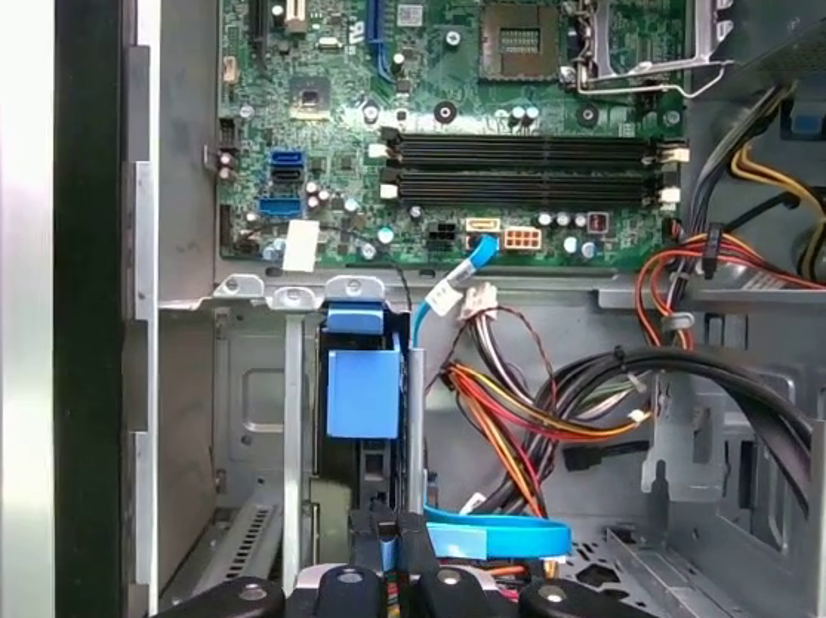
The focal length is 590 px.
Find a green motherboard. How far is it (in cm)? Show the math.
Position in the image: (406, 114)
Edge pixels: (221, 105), (683, 109)
Span in the image = √((683 - 221)² + (109 - 105)²) = 462 px
Actual span ≈ 24.2 cm
Distance = focal length · actual span / span in the image = 590 · 24.2 / 462 = 30.9 cm
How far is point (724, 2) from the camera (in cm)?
27.4
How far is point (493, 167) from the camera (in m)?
0.304
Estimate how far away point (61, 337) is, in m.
0.158
